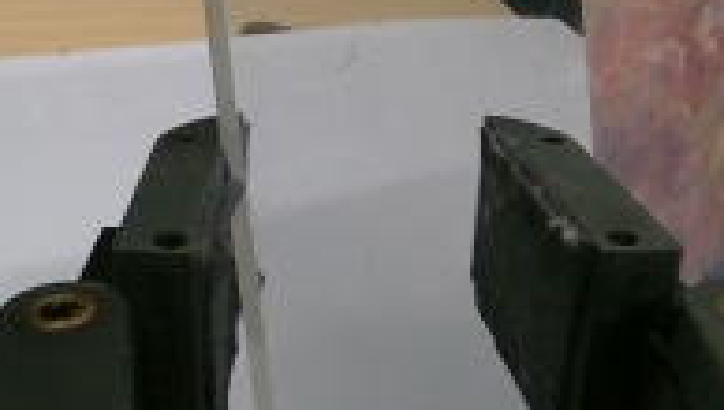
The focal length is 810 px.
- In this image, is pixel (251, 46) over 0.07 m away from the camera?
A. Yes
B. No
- A
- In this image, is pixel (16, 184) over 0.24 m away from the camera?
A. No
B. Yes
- B
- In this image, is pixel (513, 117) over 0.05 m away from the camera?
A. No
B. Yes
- B
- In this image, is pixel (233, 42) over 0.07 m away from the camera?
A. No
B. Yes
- B
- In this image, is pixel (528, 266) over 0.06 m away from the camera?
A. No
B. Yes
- B
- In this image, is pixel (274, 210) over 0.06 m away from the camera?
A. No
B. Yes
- B
